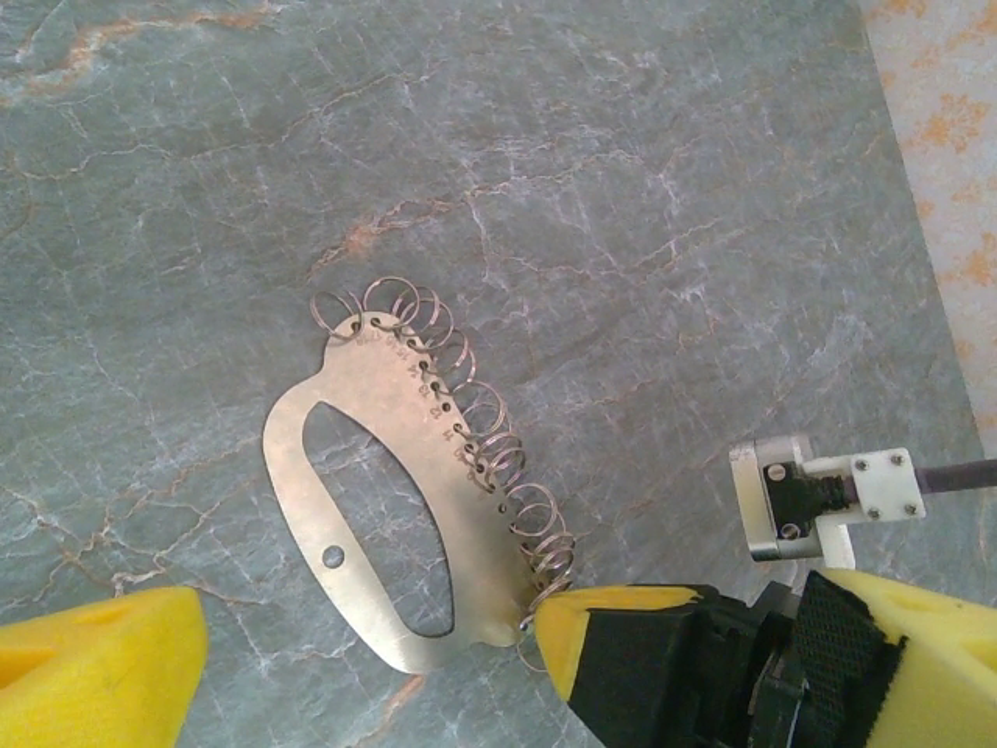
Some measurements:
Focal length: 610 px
Question: In this picture, the white bracket near (810,497) is left of the gripper or right?
A: right B: left
Answer: A

Question: If the end effector travels 20 centimeters straight along where it's pointed, does it stop short of the white bracket near (810,497)?
A: No B: Yes
Answer: A

